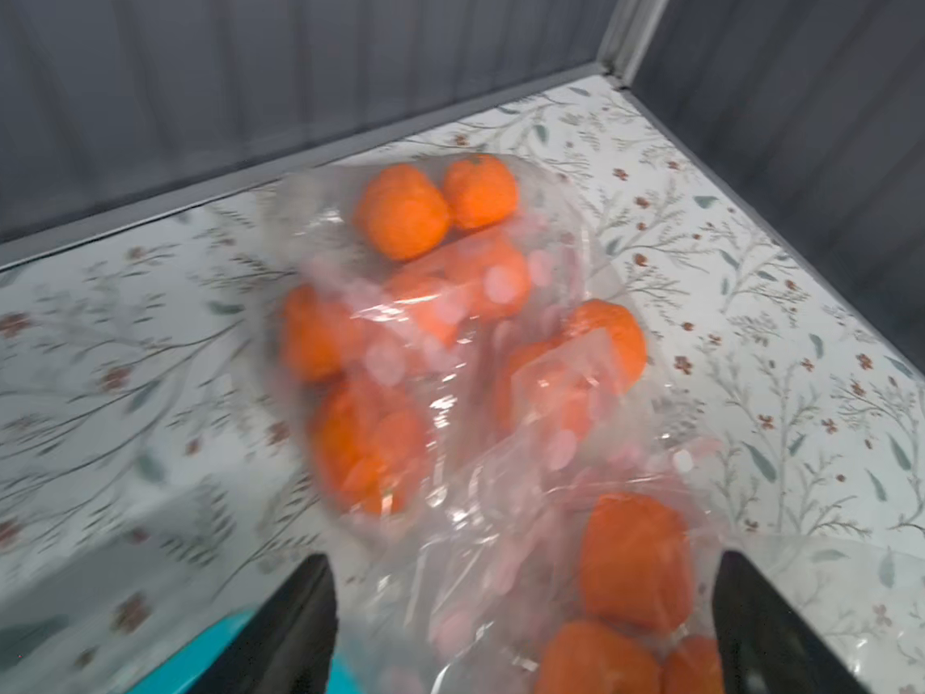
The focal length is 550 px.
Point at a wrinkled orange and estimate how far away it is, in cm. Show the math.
Pixel: (400, 215)
Endpoints: (372, 178), (432, 249)
Size in pixels = √((432 − 372)² + (249 − 178)²) = 93 px
Real size ≈ 6.4 cm
Distance from the camera = focal length × real size ÷ size in pixels = 550 × 6.4 ÷ 93 = 37.8 cm
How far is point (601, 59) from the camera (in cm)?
73.8
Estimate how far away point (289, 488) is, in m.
0.34
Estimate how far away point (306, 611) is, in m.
0.08
